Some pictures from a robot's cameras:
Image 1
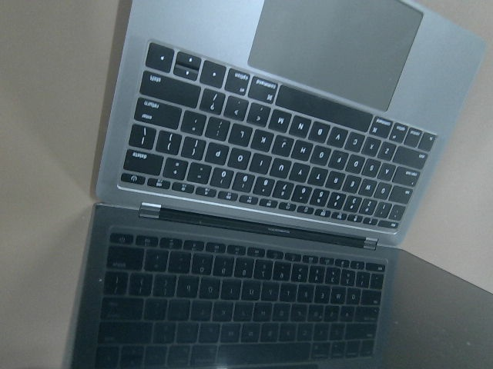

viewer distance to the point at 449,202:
39.2 centimeters
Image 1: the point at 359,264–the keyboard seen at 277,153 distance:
11.7 centimeters
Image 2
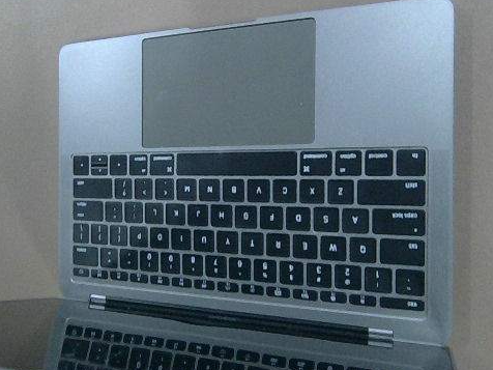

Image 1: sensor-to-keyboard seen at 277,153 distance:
29.5 centimeters
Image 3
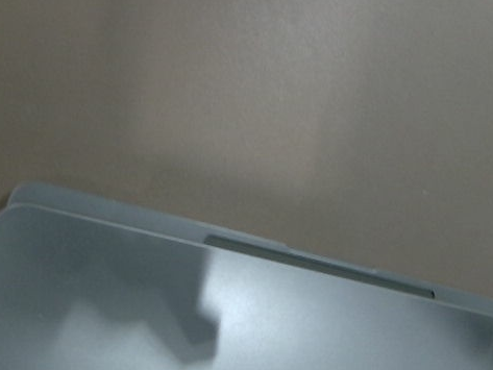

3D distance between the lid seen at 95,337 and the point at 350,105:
17.1 centimeters
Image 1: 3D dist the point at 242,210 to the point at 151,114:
10.6 centimeters
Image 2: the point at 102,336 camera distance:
31.7 centimeters
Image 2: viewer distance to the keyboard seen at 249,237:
34.0 centimeters
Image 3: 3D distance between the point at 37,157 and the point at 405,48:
20.4 centimeters
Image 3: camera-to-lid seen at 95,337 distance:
20.4 centimeters
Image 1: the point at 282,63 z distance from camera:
27.6 centimeters
